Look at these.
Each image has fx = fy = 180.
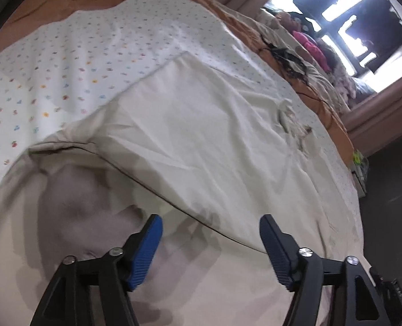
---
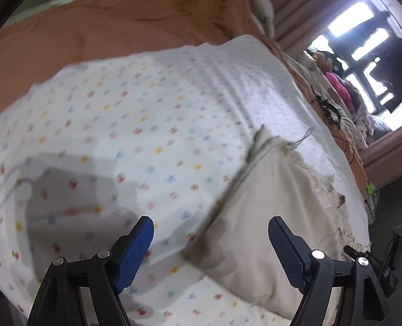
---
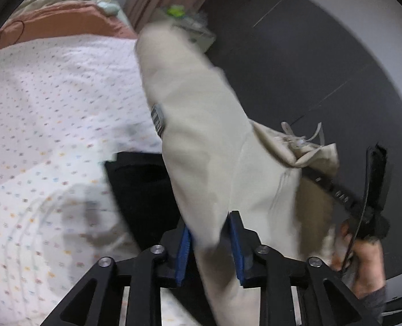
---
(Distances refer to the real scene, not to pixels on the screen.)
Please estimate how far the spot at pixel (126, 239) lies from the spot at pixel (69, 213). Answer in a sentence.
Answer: The distance is about 10.1 centimeters.
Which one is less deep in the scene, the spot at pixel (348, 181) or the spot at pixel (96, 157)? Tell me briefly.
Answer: Going with the spot at pixel (96, 157).
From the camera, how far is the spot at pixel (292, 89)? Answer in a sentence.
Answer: The camera is 92.5 centimeters from the spot at pixel (292, 89).
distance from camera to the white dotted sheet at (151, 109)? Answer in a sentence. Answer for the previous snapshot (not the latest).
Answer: It's 21.3 centimeters away.
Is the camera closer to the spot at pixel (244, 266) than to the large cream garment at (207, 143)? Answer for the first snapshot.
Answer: yes
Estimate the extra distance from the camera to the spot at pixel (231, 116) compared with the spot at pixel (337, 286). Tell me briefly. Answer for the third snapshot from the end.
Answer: Roughly 23.5 centimeters.
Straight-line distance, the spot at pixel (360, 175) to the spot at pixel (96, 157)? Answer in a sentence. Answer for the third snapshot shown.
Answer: My estimate is 122.6 centimeters.
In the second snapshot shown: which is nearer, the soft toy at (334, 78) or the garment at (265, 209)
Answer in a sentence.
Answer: The garment is in front.
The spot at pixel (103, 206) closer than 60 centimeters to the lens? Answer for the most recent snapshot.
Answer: yes
